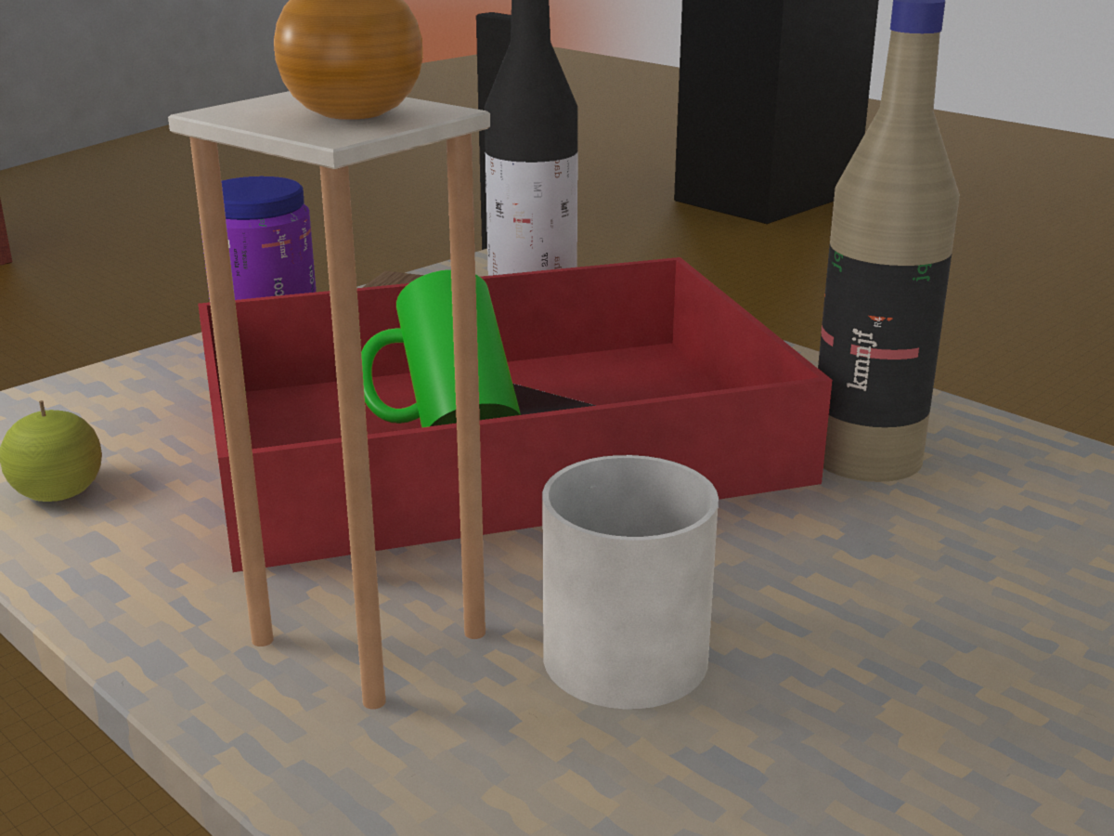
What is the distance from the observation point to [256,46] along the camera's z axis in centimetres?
552.2

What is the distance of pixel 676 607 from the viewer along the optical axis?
2.000 ft

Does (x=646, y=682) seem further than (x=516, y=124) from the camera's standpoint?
No

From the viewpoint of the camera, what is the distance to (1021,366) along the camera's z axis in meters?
2.89

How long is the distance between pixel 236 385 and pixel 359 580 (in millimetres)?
112

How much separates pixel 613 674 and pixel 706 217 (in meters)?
3.45

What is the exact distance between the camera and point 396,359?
0.99 meters

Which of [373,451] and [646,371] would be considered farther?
[646,371]

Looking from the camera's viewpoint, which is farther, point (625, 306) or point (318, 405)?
point (625, 306)

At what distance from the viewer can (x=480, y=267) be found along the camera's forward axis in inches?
49.04

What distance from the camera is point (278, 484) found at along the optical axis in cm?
72.7

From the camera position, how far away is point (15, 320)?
10.327ft

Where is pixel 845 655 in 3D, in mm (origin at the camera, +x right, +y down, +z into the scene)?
(152, 125, 669)

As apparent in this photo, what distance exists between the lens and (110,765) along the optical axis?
167.3 cm

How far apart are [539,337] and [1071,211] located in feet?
11.40

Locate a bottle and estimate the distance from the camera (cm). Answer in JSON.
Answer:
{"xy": [890, 266], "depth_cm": 78.0}

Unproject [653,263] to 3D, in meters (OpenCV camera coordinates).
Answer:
(0.077, -0.124, 1.023)

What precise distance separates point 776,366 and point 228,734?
44.4cm
